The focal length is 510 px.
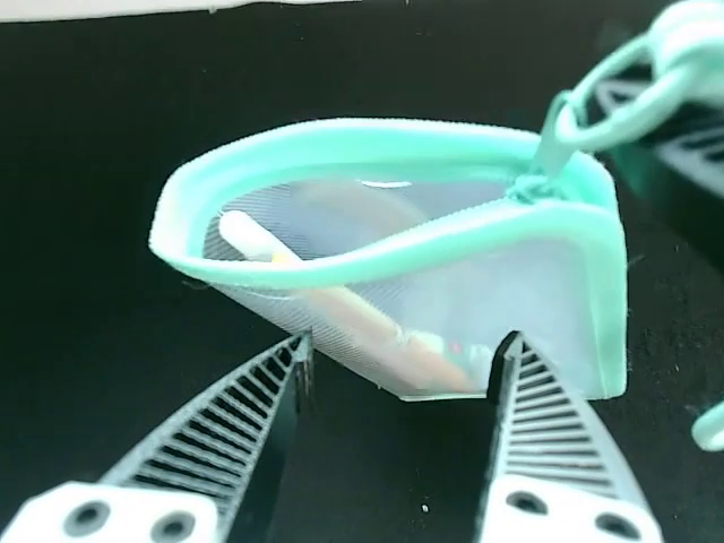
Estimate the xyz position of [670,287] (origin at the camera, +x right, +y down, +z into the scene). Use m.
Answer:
(0.198, 0.006, 0.330)

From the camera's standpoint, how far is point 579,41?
16.47 inches

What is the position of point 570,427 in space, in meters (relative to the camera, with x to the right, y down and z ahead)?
(0.039, 0.028, 0.096)

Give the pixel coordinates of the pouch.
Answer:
(475,284)

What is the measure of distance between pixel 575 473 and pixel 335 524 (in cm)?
24.9

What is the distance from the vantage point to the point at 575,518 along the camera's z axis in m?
0.076

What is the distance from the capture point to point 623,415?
306 millimetres

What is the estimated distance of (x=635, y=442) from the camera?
0.300 meters

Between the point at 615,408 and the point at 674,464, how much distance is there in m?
0.042

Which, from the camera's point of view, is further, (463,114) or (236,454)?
(463,114)

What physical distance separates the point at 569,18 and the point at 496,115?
11.9 cm

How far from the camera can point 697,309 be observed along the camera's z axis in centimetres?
32.3

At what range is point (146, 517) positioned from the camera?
73 millimetres

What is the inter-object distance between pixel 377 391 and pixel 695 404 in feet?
0.619

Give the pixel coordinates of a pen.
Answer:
(329, 299)

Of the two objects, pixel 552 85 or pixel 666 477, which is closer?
pixel 666 477

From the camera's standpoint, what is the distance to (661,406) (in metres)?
0.305

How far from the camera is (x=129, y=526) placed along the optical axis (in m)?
0.073

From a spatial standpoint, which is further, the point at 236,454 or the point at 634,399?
the point at 634,399
